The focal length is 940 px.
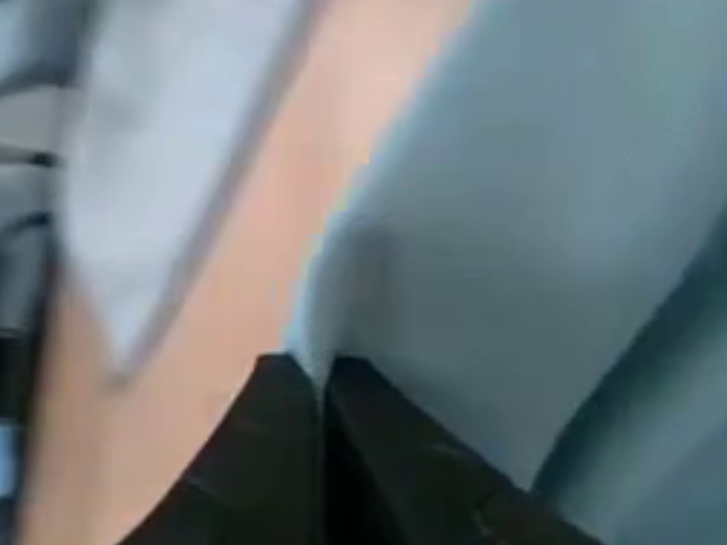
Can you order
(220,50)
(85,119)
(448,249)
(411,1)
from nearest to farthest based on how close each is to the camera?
(448,249)
(411,1)
(220,50)
(85,119)

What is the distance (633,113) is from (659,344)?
1.23 inches

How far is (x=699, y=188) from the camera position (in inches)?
4.88

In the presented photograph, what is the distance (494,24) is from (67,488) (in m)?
0.334

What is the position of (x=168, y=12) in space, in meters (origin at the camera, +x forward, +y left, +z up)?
(0.366, 0.078, 0.104)

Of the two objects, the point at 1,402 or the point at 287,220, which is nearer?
the point at 287,220

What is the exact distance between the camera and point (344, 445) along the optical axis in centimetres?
9.0

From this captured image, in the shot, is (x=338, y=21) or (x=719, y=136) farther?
(x=338, y=21)

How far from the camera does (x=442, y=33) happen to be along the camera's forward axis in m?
0.229

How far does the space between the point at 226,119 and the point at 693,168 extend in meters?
0.217

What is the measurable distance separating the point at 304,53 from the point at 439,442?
21.6 cm

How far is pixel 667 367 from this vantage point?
0.432 ft

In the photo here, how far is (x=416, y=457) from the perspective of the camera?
8.3 cm

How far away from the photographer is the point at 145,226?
365 mm

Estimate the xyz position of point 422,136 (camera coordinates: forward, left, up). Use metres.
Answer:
(0.116, -0.007, 0.016)

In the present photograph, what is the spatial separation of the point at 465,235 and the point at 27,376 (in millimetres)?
378

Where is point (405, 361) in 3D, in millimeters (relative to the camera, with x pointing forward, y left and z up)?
(113, -4, -11)

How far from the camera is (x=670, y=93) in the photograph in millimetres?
123

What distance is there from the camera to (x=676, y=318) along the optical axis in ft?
0.430

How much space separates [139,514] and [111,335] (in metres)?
0.081

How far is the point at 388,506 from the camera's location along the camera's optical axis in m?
0.077

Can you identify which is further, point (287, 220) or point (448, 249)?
point (287, 220)

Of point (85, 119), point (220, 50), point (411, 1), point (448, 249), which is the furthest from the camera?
point (85, 119)
